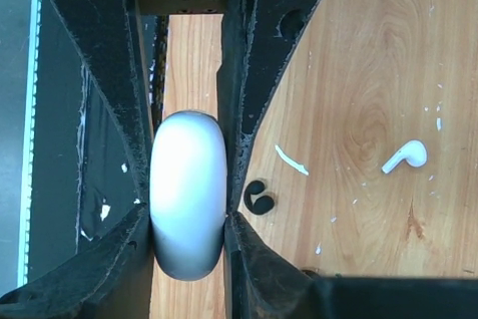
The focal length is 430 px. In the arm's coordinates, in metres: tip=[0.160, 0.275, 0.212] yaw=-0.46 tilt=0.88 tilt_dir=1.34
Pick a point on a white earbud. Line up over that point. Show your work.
White earbud: at (412, 154)
Spot straight below the gripper: (188, 217)
Gap right in the picture ≈ 0.102 m
Gap up in the picture ≈ 0.021 m
Picture right, in the arm's axes = (cos(yaw), sin(yaw)) = (cos(-0.46), sin(-0.46)) = (0.896, -0.444)
Picture up, in the arm's axes = (-sin(yaw), cos(yaw)) = (0.444, 0.896)
Move = gap right × picture right + gap up × picture up = 0.102 × (0.896, -0.444) + 0.021 × (0.444, 0.896) = (0.101, -0.026) m
Target = tip + move = (0.160, 0.275) + (0.101, -0.026) = (0.261, 0.249) m
Length of the move = √(0.101² + (-0.026)²) = 0.104 m
Lined up to begin with (within 0.02 m)? 0.104 ≥ 0.02, so no
